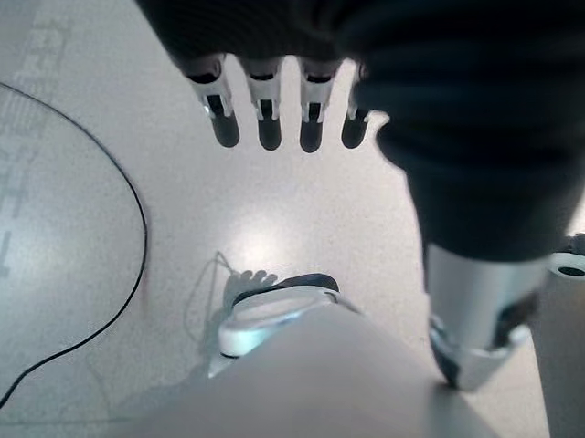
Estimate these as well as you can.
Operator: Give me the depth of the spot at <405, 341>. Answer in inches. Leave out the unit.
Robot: 21.6
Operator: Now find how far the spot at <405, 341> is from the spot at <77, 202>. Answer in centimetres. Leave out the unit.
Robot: 66.4
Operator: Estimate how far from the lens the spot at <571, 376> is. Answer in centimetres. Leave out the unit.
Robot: 59.1
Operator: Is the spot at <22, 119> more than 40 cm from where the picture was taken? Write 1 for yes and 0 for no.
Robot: 1
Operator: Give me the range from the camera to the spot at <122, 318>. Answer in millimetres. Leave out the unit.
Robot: 477
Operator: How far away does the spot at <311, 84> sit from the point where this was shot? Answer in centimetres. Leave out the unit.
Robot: 14.7
